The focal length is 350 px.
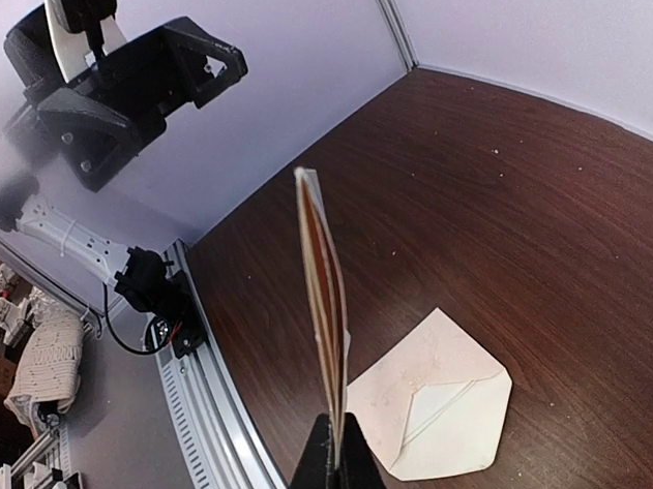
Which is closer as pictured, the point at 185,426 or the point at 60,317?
the point at 185,426

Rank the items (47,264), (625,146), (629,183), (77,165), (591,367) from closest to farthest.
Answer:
1. (77,165)
2. (591,367)
3. (629,183)
4. (625,146)
5. (47,264)

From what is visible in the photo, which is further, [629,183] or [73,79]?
[629,183]

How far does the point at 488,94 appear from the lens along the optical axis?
59.1cm

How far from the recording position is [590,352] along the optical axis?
27.9 cm

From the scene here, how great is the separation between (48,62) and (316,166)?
1.755 feet

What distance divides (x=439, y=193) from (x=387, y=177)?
0.10 meters

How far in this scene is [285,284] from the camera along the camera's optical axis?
0.53 meters

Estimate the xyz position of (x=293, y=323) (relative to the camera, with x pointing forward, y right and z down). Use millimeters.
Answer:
(478, -46, 109)

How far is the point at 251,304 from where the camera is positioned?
534 millimetres

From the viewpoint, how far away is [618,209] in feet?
1.13

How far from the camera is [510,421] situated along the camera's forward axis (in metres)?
0.28

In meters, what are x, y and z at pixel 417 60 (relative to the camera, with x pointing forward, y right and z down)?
(0.788, 0.231, -0.468)

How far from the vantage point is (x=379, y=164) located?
0.60m

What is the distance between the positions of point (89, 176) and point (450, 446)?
1.225 ft

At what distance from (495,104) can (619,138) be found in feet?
0.79

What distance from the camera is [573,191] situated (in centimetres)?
39.2

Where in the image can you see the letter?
[323, 307]
